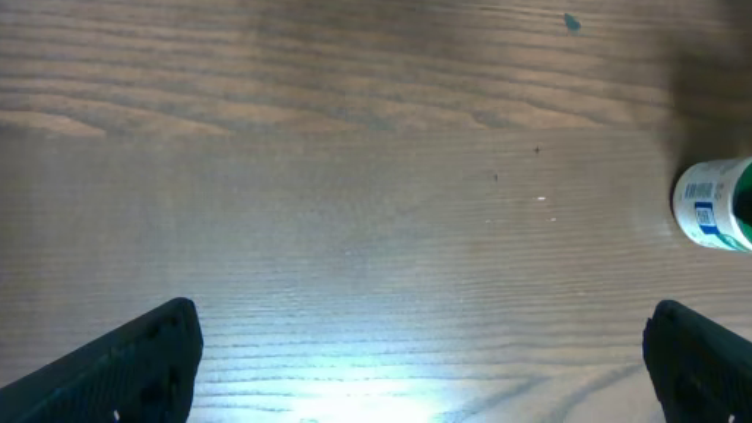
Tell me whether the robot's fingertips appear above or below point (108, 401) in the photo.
above

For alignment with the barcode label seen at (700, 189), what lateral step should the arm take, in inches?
right by 8.0

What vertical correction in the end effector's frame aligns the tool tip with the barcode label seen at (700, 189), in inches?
down by 3.8

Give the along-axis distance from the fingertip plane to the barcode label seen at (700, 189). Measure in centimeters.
22.7

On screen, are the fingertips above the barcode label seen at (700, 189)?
no

